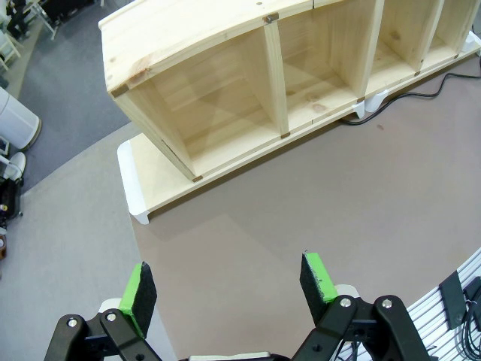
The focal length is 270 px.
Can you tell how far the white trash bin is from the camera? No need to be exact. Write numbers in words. Fifty-seven inches
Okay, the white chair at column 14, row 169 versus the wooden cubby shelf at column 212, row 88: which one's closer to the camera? The wooden cubby shelf
